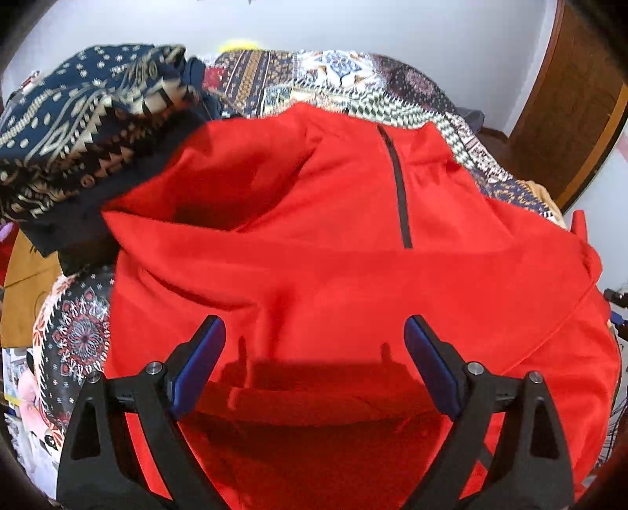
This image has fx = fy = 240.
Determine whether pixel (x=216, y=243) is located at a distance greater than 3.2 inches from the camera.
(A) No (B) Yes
(B)
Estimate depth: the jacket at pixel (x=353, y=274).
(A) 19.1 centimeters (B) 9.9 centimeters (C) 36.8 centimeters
(A)
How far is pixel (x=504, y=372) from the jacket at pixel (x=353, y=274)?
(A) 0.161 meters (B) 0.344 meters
(A)
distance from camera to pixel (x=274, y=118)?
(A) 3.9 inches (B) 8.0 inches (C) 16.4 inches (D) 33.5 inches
(B)
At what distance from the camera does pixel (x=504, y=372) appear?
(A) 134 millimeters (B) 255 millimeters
(A)
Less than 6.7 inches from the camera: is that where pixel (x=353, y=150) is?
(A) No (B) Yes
(A)
